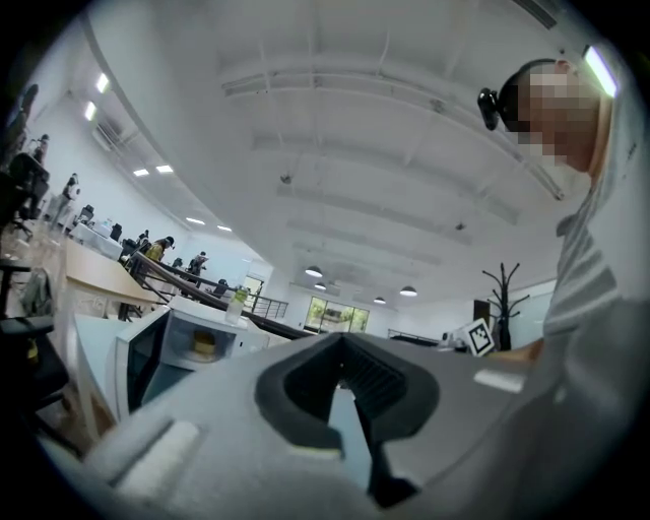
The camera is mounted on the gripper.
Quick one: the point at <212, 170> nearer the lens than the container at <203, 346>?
no
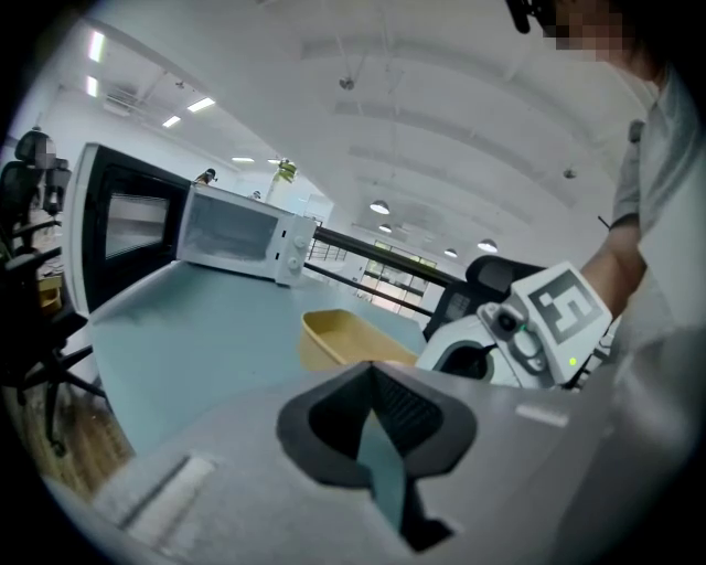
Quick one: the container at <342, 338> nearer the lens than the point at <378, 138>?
yes
